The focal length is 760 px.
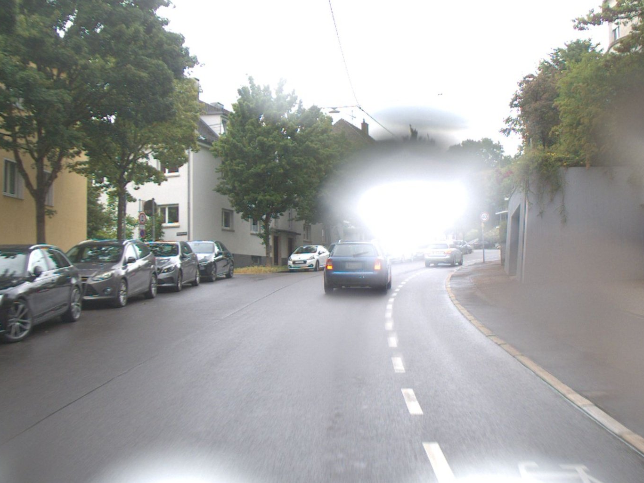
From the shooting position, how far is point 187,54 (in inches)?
788

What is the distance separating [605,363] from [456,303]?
28.5 ft

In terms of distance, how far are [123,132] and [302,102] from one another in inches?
847

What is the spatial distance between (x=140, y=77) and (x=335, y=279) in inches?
266

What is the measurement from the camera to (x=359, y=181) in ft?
169

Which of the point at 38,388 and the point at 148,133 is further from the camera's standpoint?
the point at 148,133

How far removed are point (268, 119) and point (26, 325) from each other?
3466 cm

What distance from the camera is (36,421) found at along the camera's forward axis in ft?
20.2

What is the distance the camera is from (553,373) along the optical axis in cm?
818

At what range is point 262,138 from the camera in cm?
4125

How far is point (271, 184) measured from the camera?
44658 millimetres

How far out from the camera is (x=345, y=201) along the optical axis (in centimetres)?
5612

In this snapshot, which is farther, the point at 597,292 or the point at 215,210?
the point at 215,210

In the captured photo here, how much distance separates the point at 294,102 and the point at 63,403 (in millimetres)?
39439

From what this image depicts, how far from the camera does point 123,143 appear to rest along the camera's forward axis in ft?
75.6

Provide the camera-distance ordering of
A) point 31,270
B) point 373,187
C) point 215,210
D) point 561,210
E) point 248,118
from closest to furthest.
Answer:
point 31,270, point 561,210, point 248,118, point 215,210, point 373,187

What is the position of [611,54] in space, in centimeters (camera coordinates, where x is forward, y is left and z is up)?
(2227, -855, 525)

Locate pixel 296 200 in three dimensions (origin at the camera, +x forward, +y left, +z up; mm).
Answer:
(46724, 1572, 2403)

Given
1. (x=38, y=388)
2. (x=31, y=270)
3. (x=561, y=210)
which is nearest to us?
(x=38, y=388)

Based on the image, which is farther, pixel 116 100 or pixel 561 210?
pixel 561 210

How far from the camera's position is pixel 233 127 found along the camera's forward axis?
42028 millimetres

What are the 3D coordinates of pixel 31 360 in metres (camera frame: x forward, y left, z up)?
(9.64, 3.66, -1.42)

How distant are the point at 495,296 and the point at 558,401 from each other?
1203 cm
